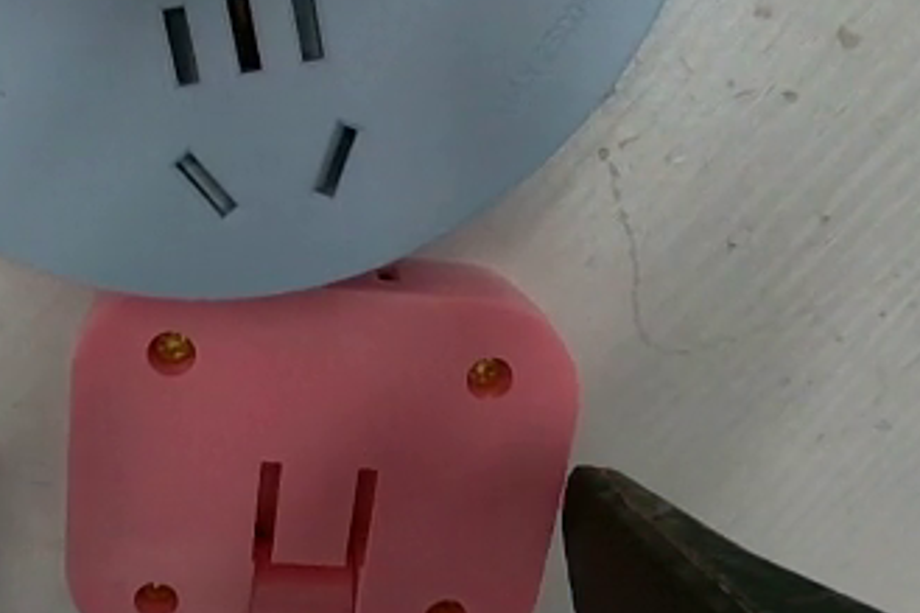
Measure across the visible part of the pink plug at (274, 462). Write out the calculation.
Real size ≈ 6.4 cm
Edges: (68, 457), (565, 471)
Apparent size = √((565 − 68)² + (471 − 457)²) = 497 px
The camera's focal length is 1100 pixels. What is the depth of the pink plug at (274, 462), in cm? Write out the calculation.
Depth = focal length × real size ÷ apparent size = 1100 × 6.4 ÷ 497 = 14.2 cm
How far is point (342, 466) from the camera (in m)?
0.142
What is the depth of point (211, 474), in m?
0.142
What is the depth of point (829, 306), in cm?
15.5
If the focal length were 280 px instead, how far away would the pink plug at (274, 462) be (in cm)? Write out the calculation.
Depth = focal length × real size ÷ apparent size = 280 × 6.4 ÷ 497 = 3.6 cm
